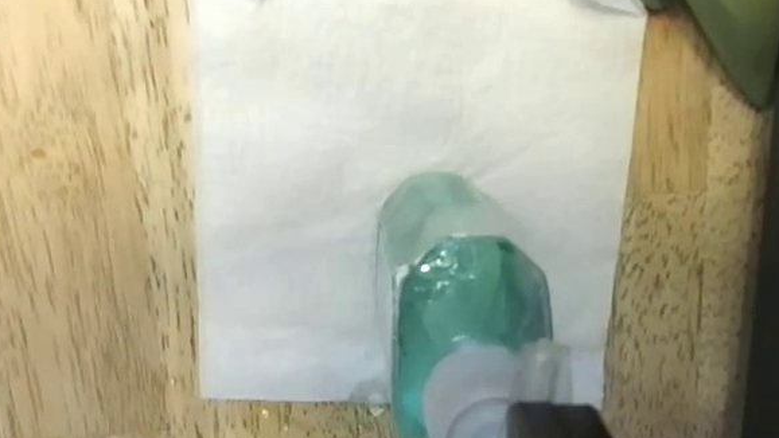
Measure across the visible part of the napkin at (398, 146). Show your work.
Actual size ≈ 14.3 cm
Opposite edges: (195, 144), (630, 149)
Size in the image = √((630 − 195)² + (149 − 144)²) = 435 px
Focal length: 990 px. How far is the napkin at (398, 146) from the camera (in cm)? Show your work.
Depth = focal length × actual size ÷ size in the image = 990 × 14.3 ÷ 435 = 32.5 cm
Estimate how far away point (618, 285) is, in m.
0.34
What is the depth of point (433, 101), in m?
0.32
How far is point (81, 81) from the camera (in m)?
0.32
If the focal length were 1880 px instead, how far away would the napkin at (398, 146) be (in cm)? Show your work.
Depth = focal length × actual size ÷ size in the image = 1880 × 14.3 ÷ 435 = 61.8 cm
